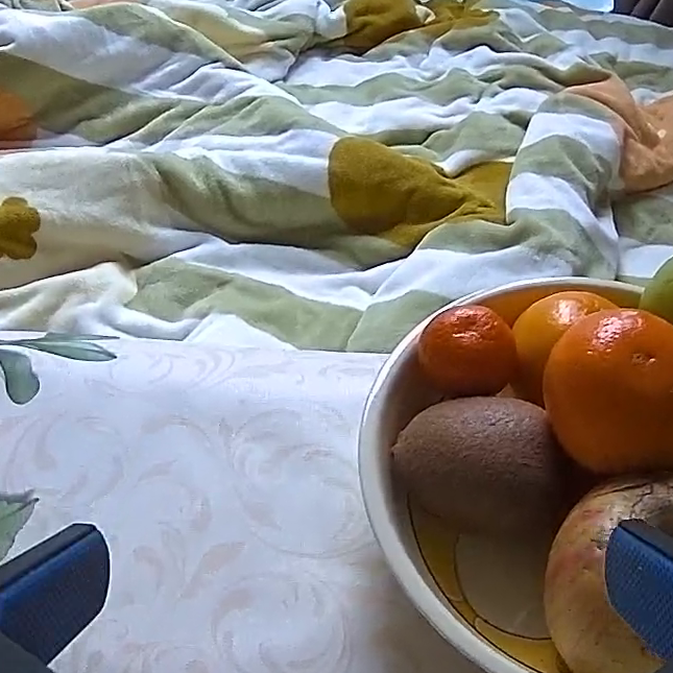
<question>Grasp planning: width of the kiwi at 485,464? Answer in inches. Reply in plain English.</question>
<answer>To fit around the kiwi at 485,464, the fingers should spread 2.4 inches.</answer>
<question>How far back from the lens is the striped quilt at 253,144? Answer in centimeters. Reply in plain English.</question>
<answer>The striped quilt at 253,144 appears at a camera distance of 72.0 centimeters.</answer>
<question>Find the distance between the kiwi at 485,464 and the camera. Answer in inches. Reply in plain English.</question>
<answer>The distance between the lens and the kiwi at 485,464 is 10.0 inches.</answer>
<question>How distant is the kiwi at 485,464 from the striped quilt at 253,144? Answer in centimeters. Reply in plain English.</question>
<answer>The distance of the striped quilt at 253,144 from the kiwi at 485,464 is about 54.2 centimeters.</answer>
